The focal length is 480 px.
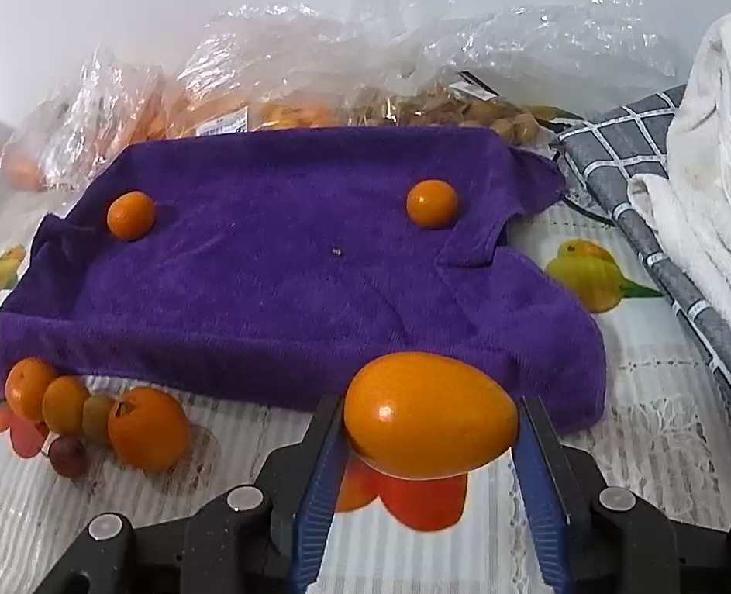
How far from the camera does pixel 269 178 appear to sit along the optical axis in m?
0.372

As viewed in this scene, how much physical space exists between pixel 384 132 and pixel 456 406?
11.19 inches

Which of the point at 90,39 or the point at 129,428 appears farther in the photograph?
the point at 90,39

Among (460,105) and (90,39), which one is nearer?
(460,105)

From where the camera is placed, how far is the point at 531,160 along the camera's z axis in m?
0.332

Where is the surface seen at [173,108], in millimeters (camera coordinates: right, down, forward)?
(-183, -171, 395)

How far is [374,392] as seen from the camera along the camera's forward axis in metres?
0.107

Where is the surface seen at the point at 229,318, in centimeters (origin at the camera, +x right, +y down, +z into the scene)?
(-8.1, 1.3, 27.6)

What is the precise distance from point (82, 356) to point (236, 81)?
0.897 feet

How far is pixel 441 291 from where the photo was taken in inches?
10.62

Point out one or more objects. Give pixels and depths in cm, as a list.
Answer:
- orange egg-shaped fruit [429, 413]: 10.2 cm

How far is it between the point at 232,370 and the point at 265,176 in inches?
7.77

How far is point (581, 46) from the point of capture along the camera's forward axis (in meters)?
0.288

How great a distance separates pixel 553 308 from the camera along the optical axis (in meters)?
0.208

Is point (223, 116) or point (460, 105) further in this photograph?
point (223, 116)

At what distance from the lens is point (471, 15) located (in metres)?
0.333

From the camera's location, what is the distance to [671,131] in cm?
28.7

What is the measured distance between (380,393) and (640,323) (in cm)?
20.3
